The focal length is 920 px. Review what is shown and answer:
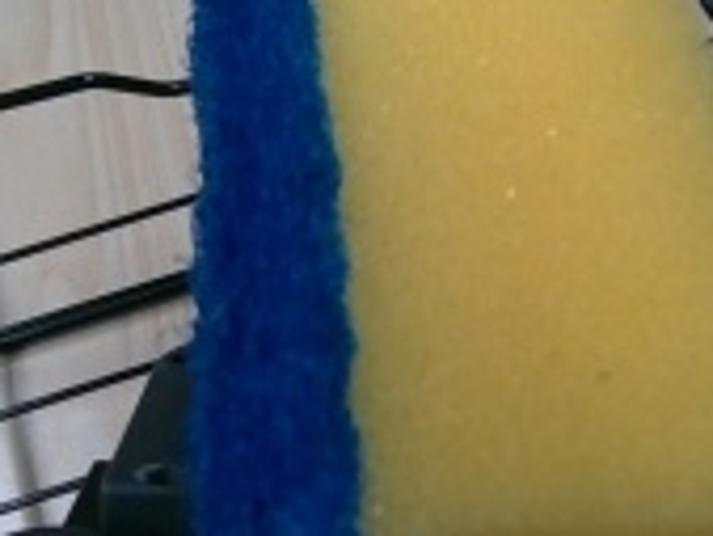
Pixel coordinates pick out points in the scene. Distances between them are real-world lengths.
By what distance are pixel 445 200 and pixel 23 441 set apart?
0.17 meters

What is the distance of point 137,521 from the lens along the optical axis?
2.93 inches

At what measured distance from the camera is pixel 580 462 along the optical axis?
0.05m

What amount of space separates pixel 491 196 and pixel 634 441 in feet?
0.05

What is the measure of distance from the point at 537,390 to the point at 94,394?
0.574ft

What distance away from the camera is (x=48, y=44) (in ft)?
0.87

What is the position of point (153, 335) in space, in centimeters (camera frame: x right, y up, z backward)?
(-4.8, -1.6, -21.5)

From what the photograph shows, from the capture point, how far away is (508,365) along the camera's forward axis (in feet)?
0.16

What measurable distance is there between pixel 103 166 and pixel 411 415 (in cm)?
21.0

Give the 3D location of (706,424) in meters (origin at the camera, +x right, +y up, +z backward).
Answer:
(0.019, -0.008, -0.050)

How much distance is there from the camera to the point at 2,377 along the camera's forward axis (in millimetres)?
211

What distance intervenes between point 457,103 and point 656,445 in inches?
0.90

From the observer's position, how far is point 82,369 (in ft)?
0.69

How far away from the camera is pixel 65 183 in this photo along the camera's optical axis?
9.44 inches

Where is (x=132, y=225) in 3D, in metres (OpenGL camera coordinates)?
(-0.057, 0.010, -0.231)

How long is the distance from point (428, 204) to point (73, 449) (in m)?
0.17

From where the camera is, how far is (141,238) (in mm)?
229

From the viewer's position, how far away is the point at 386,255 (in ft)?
0.17
